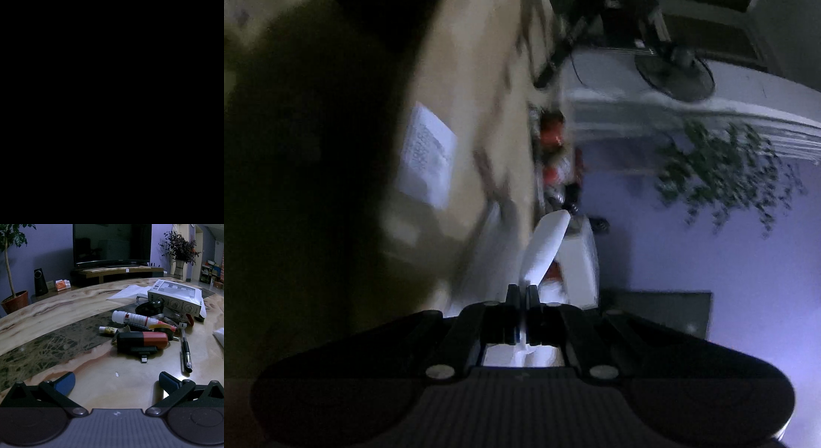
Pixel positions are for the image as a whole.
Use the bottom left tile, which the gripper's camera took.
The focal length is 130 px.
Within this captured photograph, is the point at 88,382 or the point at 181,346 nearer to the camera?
the point at 88,382

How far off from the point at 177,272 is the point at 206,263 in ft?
9.79

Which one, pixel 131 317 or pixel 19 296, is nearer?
pixel 131 317

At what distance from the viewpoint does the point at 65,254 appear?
3.685ft

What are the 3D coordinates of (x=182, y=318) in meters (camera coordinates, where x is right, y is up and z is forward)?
(0.152, 0.040, 0.249)

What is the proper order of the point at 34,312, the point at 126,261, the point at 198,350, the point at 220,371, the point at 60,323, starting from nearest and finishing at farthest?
the point at 220,371 < the point at 198,350 < the point at 60,323 < the point at 34,312 < the point at 126,261

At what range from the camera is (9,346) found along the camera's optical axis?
8.43 inches

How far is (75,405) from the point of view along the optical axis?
65 millimetres

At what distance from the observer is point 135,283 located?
595 mm

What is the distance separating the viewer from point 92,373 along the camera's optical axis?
0.532 feet

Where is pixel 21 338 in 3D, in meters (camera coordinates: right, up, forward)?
(-0.206, -0.002, 0.238)

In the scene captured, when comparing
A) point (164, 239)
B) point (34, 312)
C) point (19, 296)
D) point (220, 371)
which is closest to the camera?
point (220, 371)

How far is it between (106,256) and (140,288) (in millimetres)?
945

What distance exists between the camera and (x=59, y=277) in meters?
1.23

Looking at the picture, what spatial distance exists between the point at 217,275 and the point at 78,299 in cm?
540.8

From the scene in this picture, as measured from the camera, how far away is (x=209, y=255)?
318.2cm

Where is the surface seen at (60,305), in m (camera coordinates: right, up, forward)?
(-0.162, 0.095, 0.371)

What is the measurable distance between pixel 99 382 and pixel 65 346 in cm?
9.7

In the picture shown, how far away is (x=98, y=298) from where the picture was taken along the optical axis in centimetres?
40.5

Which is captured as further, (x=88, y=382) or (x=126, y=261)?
(x=126, y=261)

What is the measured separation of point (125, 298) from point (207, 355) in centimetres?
29.6

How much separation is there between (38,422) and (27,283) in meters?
1.42

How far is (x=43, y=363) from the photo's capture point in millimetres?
177
